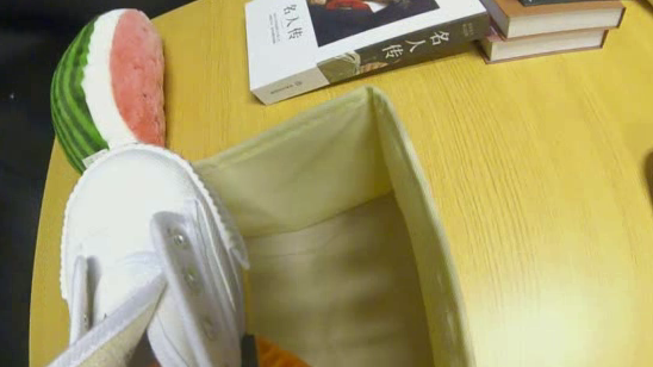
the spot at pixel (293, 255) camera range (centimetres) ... 35.5
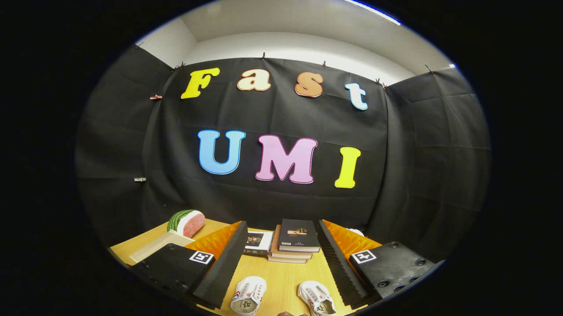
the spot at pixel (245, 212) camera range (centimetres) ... 87.0
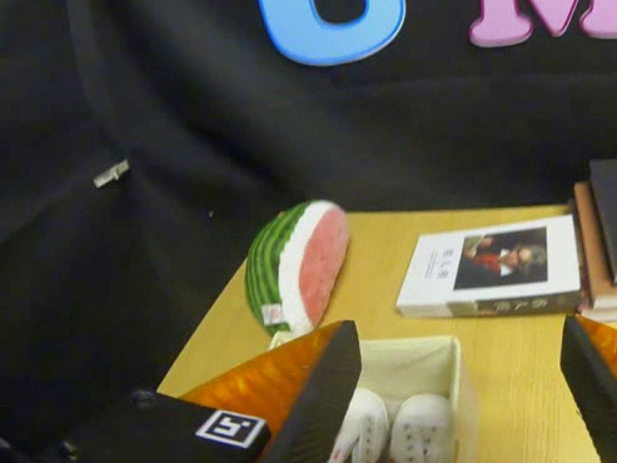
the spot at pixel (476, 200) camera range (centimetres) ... 84.3
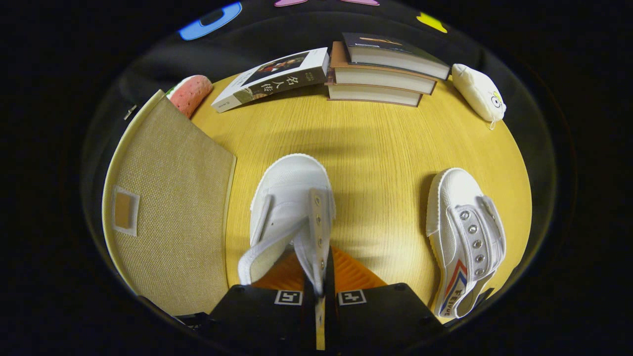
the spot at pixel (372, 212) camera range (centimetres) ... 18.1
